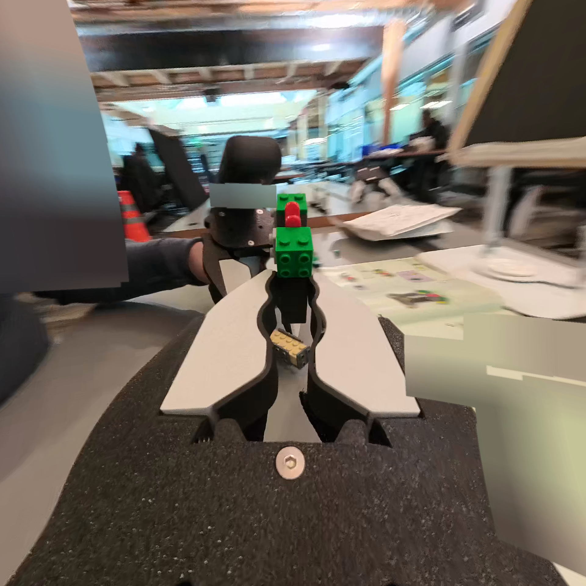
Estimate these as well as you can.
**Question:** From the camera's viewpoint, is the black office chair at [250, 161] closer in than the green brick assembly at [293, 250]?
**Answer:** no

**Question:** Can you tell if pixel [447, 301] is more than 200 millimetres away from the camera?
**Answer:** yes

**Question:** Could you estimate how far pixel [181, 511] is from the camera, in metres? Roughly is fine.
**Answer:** 0.04 metres

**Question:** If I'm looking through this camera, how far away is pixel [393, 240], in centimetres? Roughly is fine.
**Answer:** 55 centimetres

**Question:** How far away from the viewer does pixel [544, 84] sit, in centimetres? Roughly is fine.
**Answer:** 29 centimetres

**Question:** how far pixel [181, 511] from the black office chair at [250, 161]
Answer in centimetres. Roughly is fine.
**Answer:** 20 centimetres

